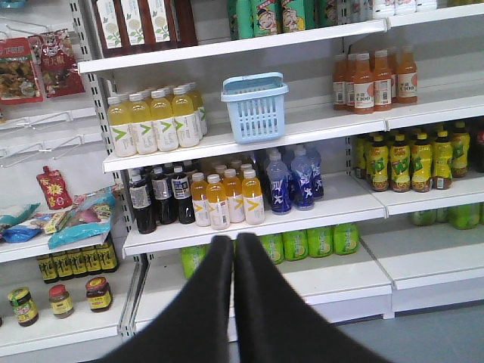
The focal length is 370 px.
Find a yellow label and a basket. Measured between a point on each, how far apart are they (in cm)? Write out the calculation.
Yellow label: pixel (63, 306), depth ~ 130.3 cm
Basket: pixel (254, 97), depth ~ 105.1 cm
Gap across the image ~ 93.9 cm
Depth gap = 130.3 - 105.1 = 25.2 cm
Distance = sqrt(gap across the image**2 + depth gap**2) = sqrt(93.9**2 + 25.2**2) = 97.2 cm
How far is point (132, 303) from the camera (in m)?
1.35
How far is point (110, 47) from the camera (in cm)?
107.8
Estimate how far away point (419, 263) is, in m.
1.34
